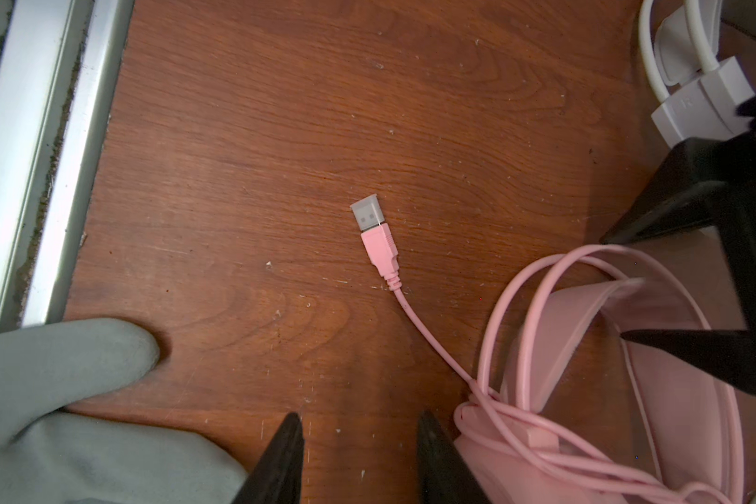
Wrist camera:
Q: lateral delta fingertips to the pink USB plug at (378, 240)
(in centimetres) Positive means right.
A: +1.3
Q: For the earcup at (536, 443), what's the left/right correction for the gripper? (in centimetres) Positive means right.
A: +8.1
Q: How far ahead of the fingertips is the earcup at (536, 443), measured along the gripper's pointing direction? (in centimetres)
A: 2.7
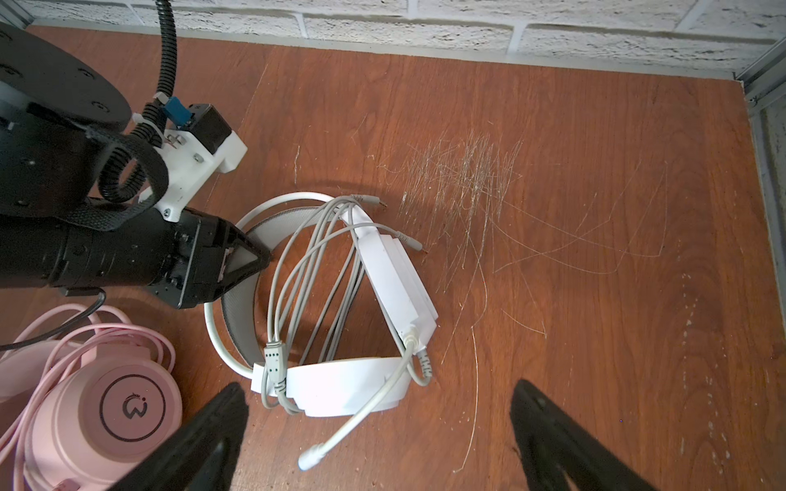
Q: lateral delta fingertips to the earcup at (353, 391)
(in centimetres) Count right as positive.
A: -1.3
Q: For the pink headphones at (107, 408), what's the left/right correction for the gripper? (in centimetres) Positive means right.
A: -20.8
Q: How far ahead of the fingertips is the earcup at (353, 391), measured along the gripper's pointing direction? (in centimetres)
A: 5.6
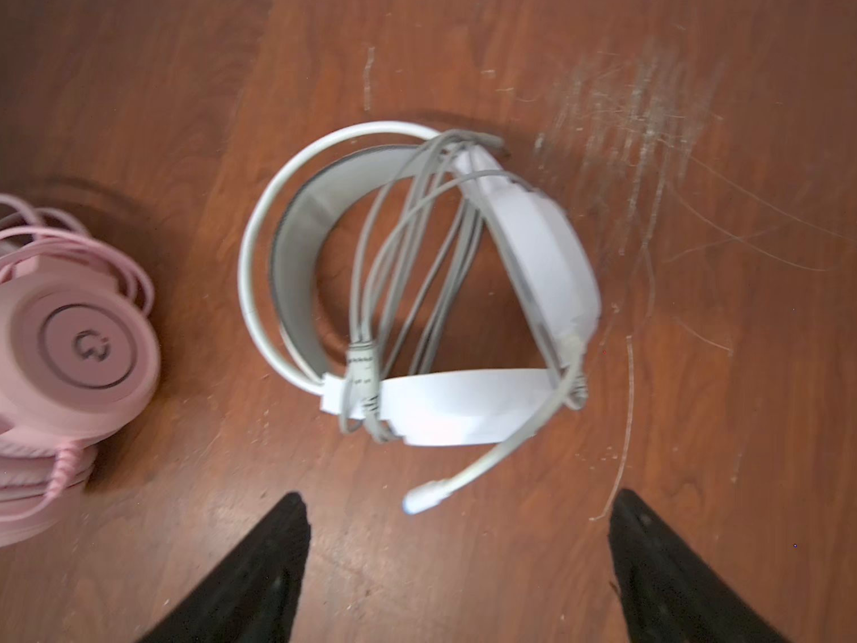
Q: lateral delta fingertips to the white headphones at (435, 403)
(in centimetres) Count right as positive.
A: -0.8
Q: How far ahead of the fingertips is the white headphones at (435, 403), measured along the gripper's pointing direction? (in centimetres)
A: 7.8
